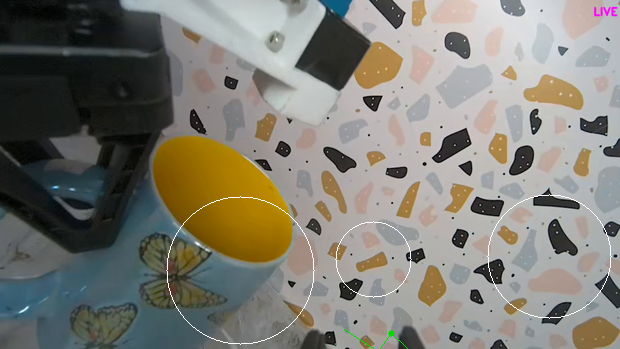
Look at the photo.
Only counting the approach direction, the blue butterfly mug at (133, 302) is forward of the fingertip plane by 45 millimetres.
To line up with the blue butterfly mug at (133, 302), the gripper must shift left.
